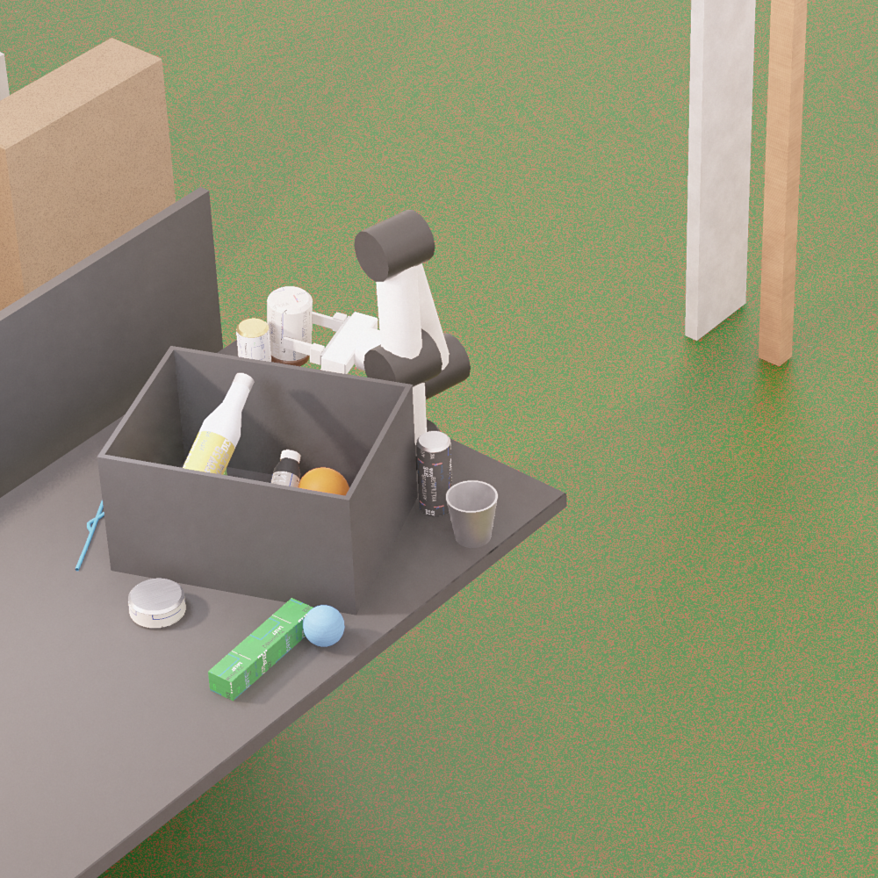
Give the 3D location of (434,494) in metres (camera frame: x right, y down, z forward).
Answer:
(-0.008, 0.087, 4.887)

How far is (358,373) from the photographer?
6.382 m

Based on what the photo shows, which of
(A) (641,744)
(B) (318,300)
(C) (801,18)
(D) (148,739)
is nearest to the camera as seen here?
(D) (148,739)

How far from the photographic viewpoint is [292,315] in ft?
16.823

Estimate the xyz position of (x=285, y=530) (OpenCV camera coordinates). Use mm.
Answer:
(-228, 137, 4675)

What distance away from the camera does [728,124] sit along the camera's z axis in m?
6.203

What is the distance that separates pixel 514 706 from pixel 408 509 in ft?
2.469

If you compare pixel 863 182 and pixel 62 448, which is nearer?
pixel 62 448

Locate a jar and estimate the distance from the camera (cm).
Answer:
[289, 323], 513.7 cm

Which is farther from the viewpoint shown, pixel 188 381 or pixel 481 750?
pixel 481 750

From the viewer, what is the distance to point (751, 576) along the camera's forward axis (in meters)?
5.824

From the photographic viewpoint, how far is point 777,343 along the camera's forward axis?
6.321 meters

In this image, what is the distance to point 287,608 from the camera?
15.395 feet

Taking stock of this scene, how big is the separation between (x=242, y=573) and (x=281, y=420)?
30.3 centimetres

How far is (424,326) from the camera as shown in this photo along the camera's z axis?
4.965 meters

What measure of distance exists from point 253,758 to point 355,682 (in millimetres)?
260

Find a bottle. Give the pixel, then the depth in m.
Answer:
(220, 430), 4.775 m

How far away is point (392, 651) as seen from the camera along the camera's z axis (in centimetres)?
568.6

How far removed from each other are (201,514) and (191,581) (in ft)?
0.453
